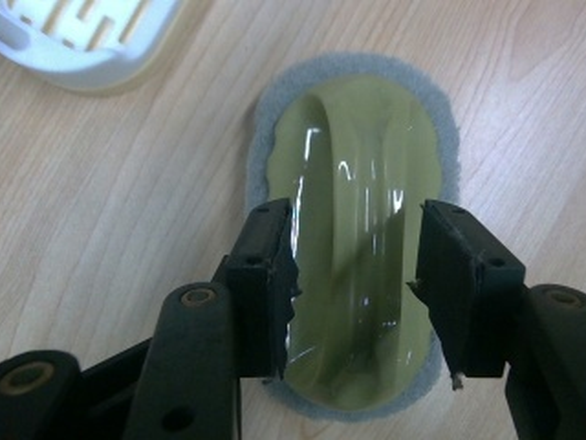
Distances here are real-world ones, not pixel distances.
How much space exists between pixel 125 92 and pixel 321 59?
0.082m

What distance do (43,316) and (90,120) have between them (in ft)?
0.274

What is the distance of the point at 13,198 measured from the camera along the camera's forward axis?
0.171 meters

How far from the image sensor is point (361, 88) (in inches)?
4.86

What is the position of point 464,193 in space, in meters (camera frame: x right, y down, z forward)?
(0.073, -0.011, 0.164)

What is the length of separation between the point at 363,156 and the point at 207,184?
2.94 inches

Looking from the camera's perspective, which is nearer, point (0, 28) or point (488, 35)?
point (0, 28)

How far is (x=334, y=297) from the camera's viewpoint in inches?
4.12

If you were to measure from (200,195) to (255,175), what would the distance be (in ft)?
0.090

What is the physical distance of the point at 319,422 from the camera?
0.165m

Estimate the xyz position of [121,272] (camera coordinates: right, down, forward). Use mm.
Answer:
(-71, 22, 170)

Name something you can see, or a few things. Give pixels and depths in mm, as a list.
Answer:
- white slotted tray [68,43]: 152 mm

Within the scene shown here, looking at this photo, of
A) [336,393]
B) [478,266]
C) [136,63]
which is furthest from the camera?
[136,63]

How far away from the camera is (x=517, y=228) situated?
0.164 m

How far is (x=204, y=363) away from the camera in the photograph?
0.189 feet

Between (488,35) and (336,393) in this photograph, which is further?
(488,35)

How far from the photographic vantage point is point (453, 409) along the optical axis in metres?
0.164

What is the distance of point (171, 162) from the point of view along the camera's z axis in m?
0.169
